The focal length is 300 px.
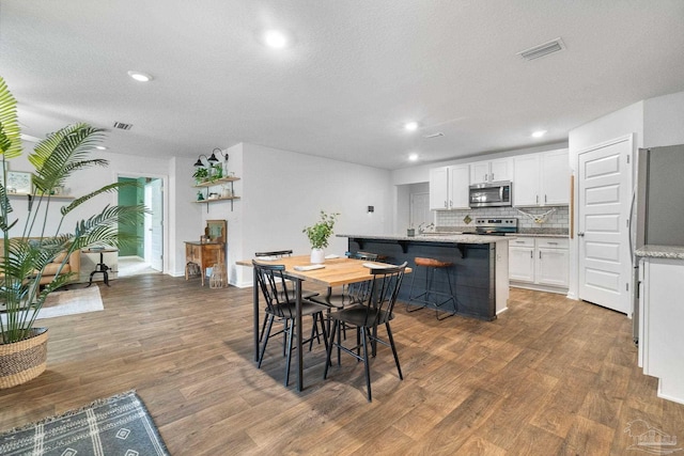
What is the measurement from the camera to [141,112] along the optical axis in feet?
12.4

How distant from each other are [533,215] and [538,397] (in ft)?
14.2

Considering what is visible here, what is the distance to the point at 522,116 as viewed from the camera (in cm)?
396

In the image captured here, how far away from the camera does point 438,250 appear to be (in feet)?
13.1

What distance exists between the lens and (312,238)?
277 cm

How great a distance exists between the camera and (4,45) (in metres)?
2.32

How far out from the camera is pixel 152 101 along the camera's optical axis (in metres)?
3.45

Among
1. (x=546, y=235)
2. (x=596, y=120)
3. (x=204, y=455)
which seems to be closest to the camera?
(x=204, y=455)

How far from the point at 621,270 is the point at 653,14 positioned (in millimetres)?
2923

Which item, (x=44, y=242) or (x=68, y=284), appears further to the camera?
(x=68, y=284)

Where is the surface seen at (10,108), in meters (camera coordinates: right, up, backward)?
(-2.41, 0.87, -2.19)

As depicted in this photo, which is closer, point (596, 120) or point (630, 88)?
point (630, 88)

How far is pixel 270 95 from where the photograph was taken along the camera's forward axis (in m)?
3.27

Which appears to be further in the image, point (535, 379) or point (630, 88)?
point (630, 88)

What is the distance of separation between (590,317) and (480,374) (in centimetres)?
237

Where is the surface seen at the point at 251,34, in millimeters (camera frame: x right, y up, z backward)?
(-657, 1408, -2201)

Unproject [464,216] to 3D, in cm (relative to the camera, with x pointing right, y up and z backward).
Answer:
(262, 25, -648)

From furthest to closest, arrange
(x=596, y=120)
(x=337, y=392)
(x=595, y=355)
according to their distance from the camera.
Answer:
(x=596, y=120) > (x=595, y=355) > (x=337, y=392)

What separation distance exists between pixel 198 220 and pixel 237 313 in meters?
3.69

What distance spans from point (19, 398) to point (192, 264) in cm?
428

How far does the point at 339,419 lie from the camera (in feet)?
5.91

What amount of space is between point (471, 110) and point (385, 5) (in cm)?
226

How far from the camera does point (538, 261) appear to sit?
5027mm
